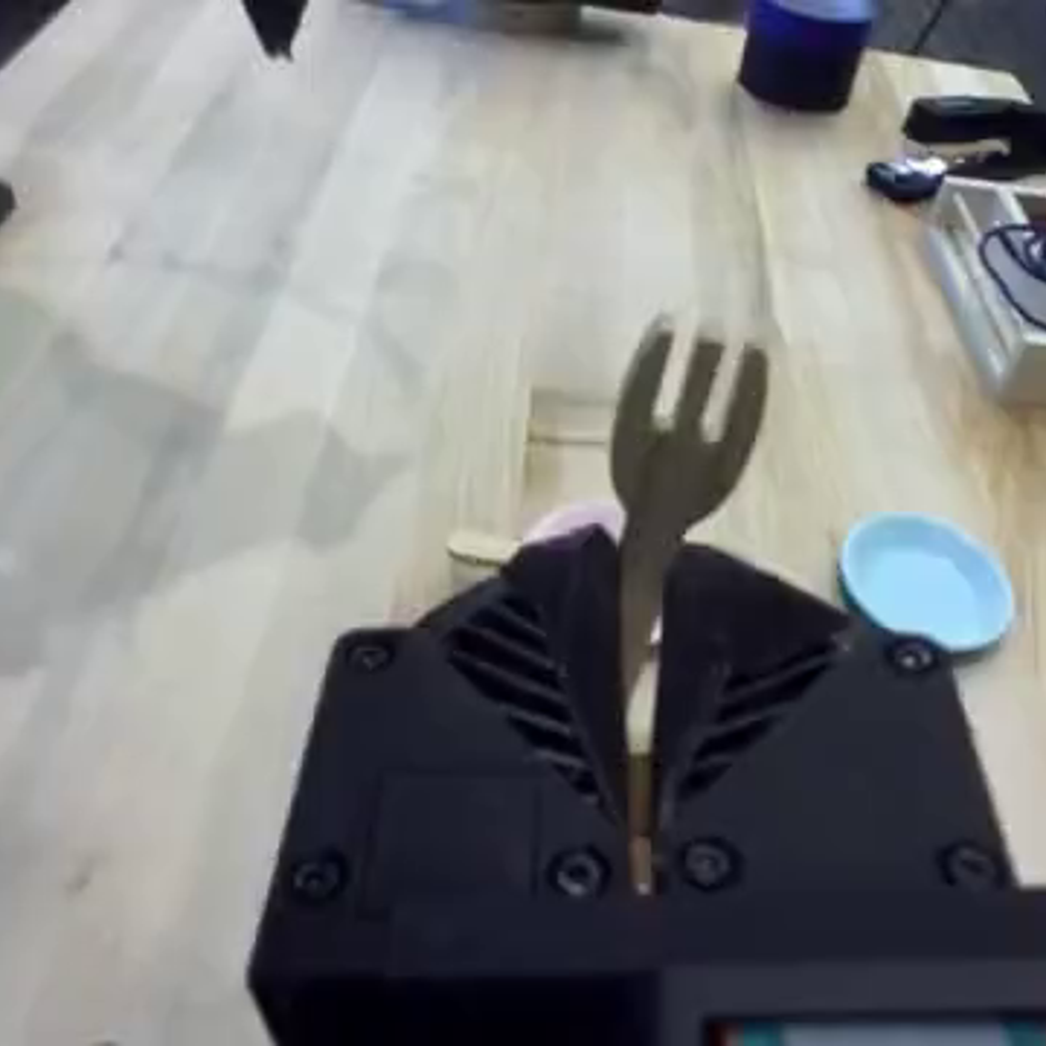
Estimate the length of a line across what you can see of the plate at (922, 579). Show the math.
Actual size ≈ 7.6 cm
Edge pixels: (845, 549), (1011, 610)
Apparent size = √((1011 − 845)² + (610 − 549)²) = 177 px
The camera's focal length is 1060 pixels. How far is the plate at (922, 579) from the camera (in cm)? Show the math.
Distance from the camera = focal length × actual size / apparent size = 1060 × 7.6 / 177 = 45.5 cm
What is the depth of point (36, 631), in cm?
38.8
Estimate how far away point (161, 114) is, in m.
0.675
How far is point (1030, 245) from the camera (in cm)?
64.2
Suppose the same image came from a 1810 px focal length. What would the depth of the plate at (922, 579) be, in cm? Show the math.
Distance from the camera = focal length × actual size / apparent size = 1810 × 7.6 / 177 = 77.7 cm
